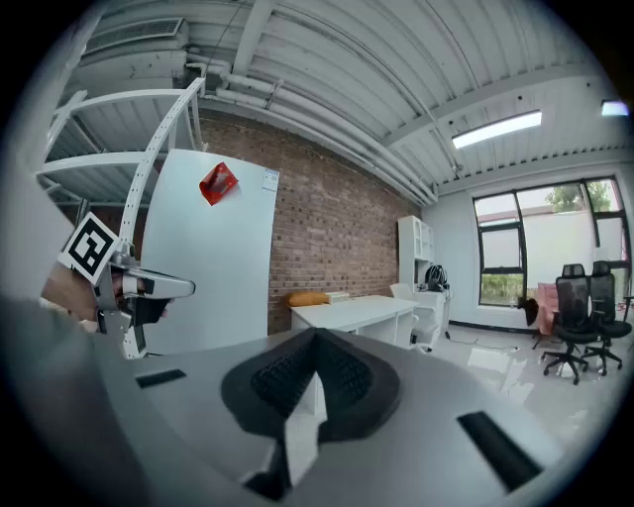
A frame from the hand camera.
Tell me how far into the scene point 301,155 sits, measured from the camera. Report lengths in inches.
around 56.1 inches

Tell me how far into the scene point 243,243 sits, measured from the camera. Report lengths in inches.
around 22.4 inches

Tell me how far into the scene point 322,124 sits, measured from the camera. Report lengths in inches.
around 49.4 inches

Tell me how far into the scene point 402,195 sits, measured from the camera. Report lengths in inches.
around 100.2 inches

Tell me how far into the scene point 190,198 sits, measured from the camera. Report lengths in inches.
around 17.9 inches

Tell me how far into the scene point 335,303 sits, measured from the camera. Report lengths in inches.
around 53.0 inches

